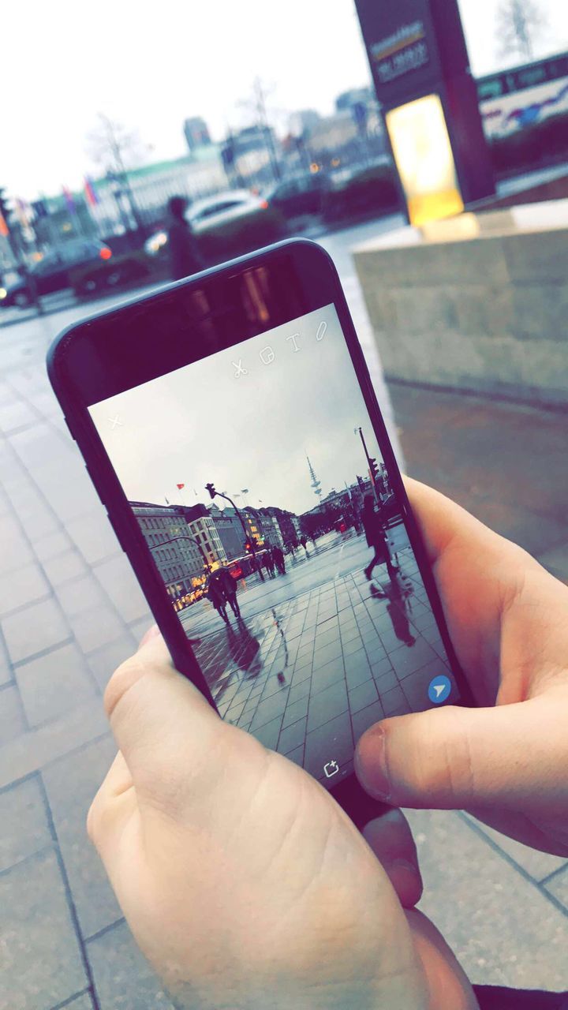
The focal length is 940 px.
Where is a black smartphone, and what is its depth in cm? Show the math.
Position in the image: (262, 506)
Opposite edges: (173, 288), (379, 809)
Size in the image = sqrt((379 - 173)**2 + (809 - 288)**2) = 560 px
Real size ~ 13.2 cm
Distance = focal length * real size / size in the image = 940 * 13.2 / 560 = 22.2 cm
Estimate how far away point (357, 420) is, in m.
0.230
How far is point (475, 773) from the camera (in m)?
0.196
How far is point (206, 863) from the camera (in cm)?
17.7
